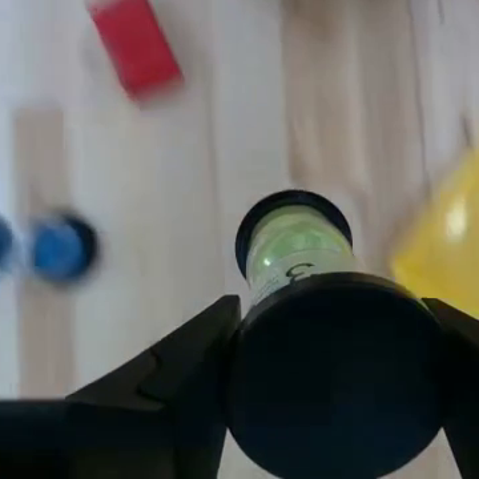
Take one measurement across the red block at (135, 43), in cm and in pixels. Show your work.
Actual size ≈ 3.3 cm
Opposite edges: (110, 55), (161, 32)
Size in pixels = √((161 − 110)² + (55 − 32)²) = 56 px
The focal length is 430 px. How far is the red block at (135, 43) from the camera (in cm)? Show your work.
Distance = focal length × actual size / size in pixels = 430 × 3.3 / 56 = 25.3 cm
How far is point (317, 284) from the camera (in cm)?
8.0
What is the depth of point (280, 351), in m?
0.080
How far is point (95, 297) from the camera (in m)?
0.264
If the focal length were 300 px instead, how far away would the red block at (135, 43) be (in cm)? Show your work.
Distance = focal length × actual size / size in pixels = 300 × 3.3 / 56 = 17.7 cm
